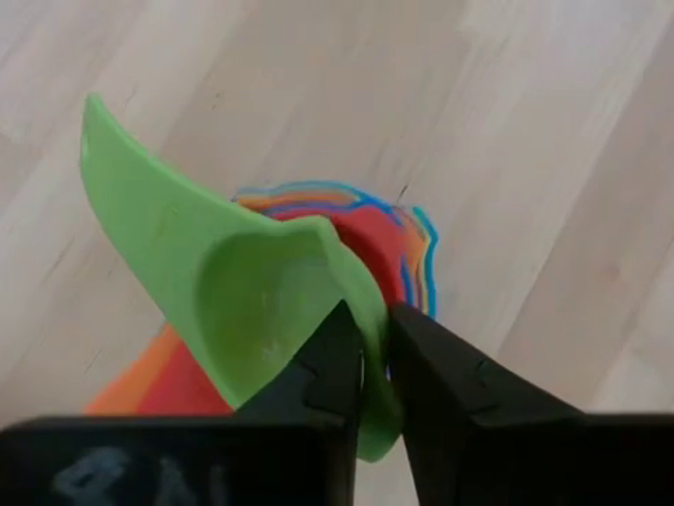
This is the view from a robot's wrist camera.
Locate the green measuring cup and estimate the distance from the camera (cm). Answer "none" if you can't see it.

216,288, 10.5 cm

